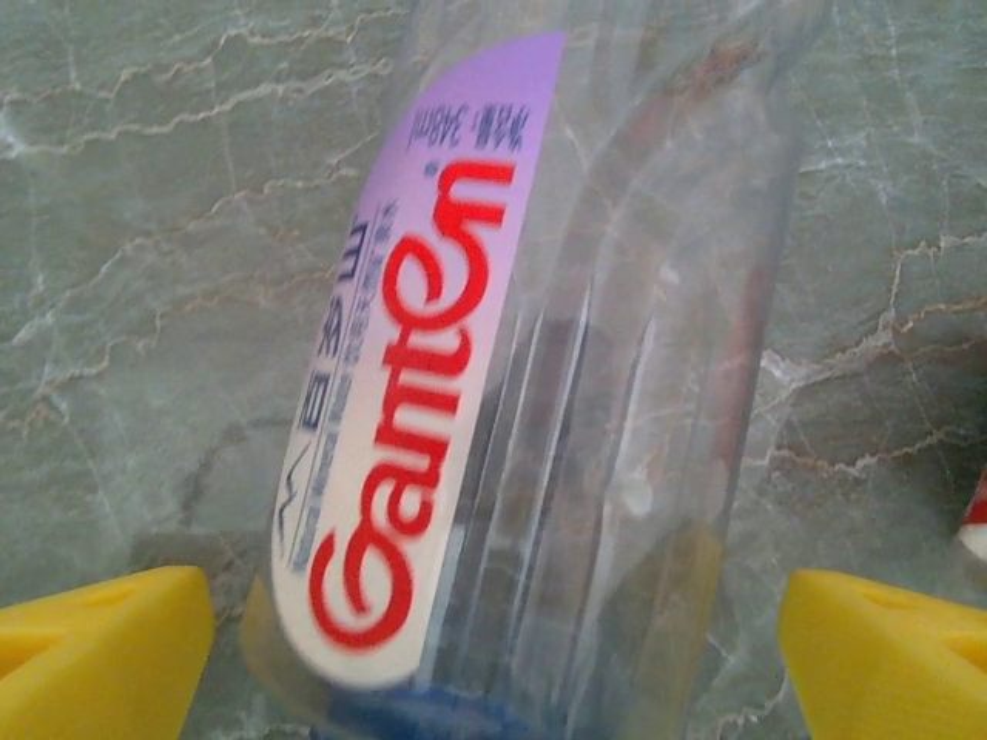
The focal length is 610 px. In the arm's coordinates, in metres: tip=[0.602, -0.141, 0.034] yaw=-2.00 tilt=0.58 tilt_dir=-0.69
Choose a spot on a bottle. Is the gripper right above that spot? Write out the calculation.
Bottle: pixel (512, 461)
Going straight down, the gripper lands at: (493, 595)
Offset right in the picture ≈ -0.004 m
Offset up in the picture ≈ 0.023 m
Picture right, in the arm's axes = (cos(yaw), sin(yaw)) = (cos(-2.00), sin(-2.00)) = (-0.416, -0.909)
Picture up, in the arm's axes = (-sin(yaw), cos(yaw)) = (0.909, -0.416)
Move = offset right · picture right + offset up · picture up = -0.004 · (-0.416, -0.909) + 0.023 · (0.909, -0.416) = (0.023, -0.006) m
Target = tip + move = (0.602, -0.141) + (0.023, -0.006) = (0.625, -0.147) m
Length of the move = √(0.023² + (-0.006)²) = 0.024 m
Lined up (within 0.02 m)? 0.024 ≥ 0.02, so no
